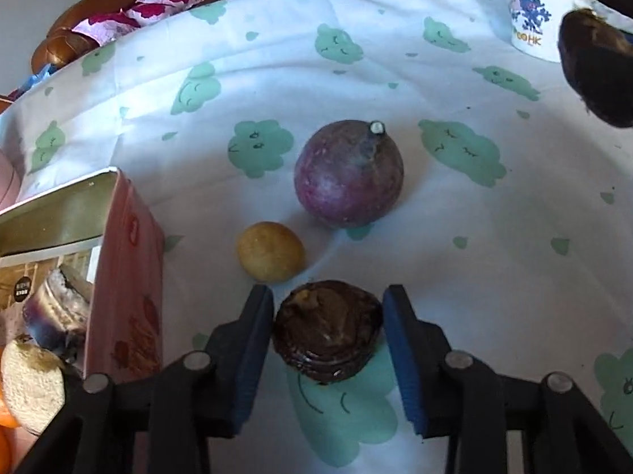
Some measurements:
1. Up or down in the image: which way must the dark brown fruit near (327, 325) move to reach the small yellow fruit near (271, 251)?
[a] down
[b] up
b
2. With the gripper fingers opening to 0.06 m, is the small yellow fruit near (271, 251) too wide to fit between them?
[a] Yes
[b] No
b
